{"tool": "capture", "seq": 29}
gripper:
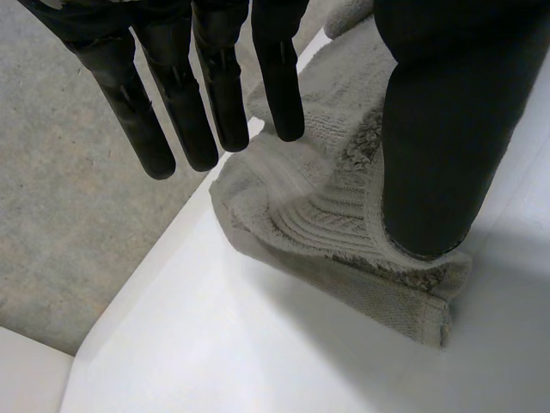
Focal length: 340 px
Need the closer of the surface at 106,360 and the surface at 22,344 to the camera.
The surface at 106,360.
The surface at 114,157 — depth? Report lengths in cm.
About 56.6 cm.
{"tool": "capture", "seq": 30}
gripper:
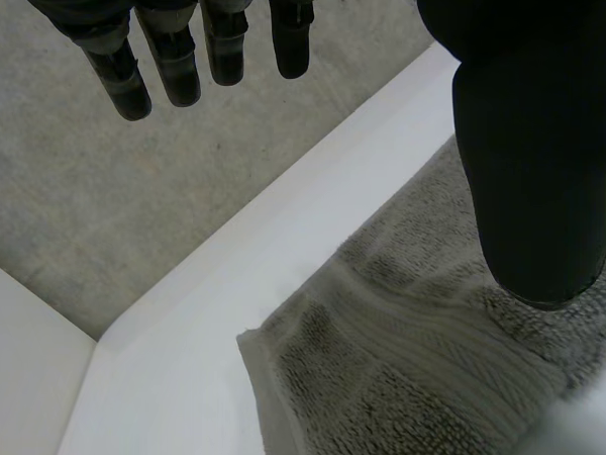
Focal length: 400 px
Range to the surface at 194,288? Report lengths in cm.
About 50.8 cm.
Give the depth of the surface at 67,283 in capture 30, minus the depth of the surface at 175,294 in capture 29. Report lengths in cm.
26.3 cm.
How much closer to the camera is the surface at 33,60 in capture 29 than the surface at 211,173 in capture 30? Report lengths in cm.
14.3 cm.
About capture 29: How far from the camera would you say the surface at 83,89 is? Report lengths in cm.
About 53.4 cm.
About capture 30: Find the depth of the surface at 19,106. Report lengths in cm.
About 54.5 cm.
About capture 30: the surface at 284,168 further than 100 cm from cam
Nope.
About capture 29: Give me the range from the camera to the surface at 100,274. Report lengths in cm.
About 58.4 cm.
